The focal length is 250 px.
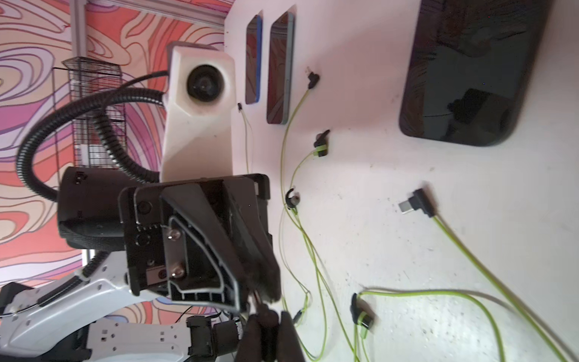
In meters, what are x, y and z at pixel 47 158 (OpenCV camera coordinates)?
(-0.626, -0.054, 0.613)

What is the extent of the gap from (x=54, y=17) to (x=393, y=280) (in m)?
0.907

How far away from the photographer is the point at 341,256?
11.06 inches

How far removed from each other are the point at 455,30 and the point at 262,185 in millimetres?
164

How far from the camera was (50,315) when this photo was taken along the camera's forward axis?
0.267 metres

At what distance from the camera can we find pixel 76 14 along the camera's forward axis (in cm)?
60.7

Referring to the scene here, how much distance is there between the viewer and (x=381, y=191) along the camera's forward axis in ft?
0.762

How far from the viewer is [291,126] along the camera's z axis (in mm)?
383

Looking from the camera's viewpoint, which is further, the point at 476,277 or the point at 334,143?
the point at 334,143

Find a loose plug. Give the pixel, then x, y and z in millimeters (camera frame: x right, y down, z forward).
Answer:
(418, 204), at (95, 17, 196)

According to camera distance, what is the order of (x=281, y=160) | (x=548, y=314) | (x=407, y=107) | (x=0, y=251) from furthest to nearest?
(x=0, y=251) → (x=281, y=160) → (x=407, y=107) → (x=548, y=314)

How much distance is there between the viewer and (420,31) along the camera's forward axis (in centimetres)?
19.3

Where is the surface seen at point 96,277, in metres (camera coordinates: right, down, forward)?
(-0.222, 0.103, 0.275)

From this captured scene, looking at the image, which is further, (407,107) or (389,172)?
(389,172)

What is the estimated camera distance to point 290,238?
0.388m

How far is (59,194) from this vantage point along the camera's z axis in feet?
0.611

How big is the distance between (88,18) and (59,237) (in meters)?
0.554

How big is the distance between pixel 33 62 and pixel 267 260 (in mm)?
845
